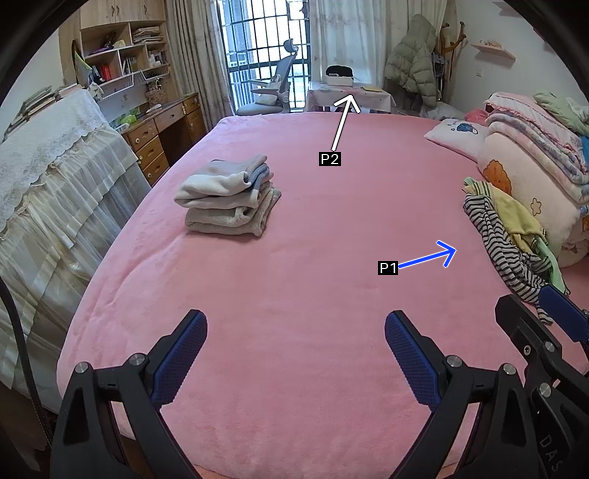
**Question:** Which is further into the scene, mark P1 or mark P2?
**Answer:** Mark P2, by depth.

